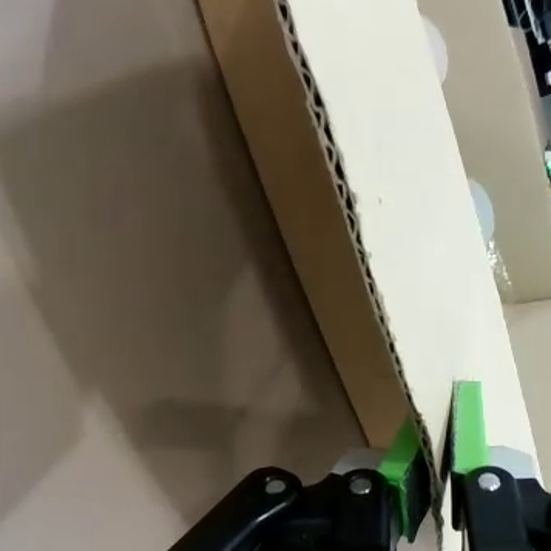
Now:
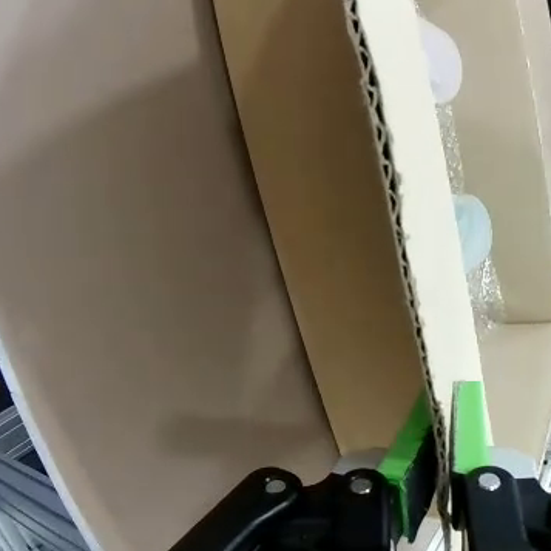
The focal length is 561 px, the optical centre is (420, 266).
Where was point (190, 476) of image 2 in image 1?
out of view
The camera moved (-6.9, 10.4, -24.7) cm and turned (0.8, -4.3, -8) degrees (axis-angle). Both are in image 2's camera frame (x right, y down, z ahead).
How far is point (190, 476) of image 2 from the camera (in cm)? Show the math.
In image 1: out of view, so can't triangulate
Depth ≈ 22.1 cm
